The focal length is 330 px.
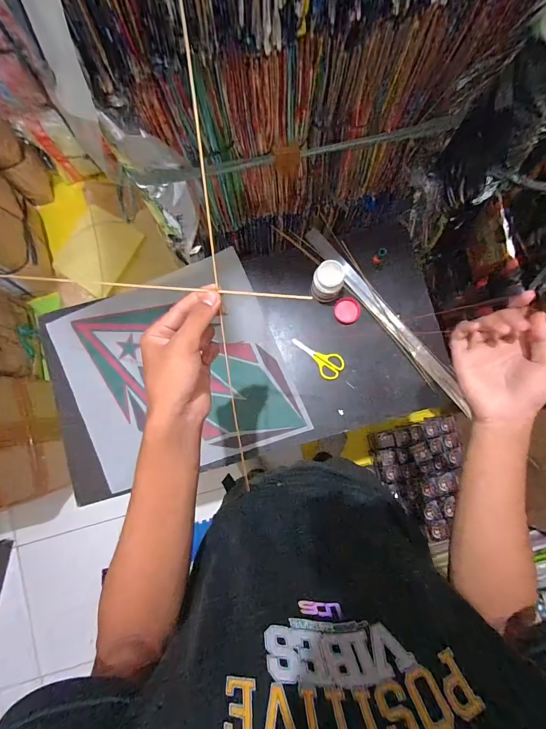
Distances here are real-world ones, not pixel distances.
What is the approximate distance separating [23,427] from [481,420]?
1.351m

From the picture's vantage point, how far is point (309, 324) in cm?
68.4

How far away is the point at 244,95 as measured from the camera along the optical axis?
1.556 ft

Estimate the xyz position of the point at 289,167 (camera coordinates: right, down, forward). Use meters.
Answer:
(0.032, -0.363, 0.630)

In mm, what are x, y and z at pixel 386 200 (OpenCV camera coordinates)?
(266, -378, 774)

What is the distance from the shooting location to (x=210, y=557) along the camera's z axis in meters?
0.377

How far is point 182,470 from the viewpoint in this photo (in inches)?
12.52

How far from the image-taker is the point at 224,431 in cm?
64.9

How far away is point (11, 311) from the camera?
132.6cm

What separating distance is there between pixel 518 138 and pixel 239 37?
60.5 centimetres

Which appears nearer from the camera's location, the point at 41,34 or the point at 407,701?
the point at 407,701

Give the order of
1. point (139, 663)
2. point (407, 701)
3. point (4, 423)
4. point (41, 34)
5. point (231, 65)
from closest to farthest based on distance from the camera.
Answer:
point (407, 701) → point (139, 663) → point (41, 34) → point (231, 65) → point (4, 423)

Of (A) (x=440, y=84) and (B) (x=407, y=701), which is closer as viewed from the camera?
(B) (x=407, y=701)

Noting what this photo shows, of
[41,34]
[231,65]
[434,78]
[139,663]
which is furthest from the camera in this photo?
[434,78]

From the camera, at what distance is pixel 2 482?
1.015 meters

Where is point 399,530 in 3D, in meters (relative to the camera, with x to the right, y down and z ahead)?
(0.142, 0.187, 0.353)

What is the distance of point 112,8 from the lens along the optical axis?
0.344m

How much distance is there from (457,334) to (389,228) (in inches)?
20.79

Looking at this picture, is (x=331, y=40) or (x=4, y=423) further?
(x=4, y=423)

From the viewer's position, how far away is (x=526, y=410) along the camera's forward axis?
344 mm

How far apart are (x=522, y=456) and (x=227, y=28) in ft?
1.903

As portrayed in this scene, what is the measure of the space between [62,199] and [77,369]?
1.285 m

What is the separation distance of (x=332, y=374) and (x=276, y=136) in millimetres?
426
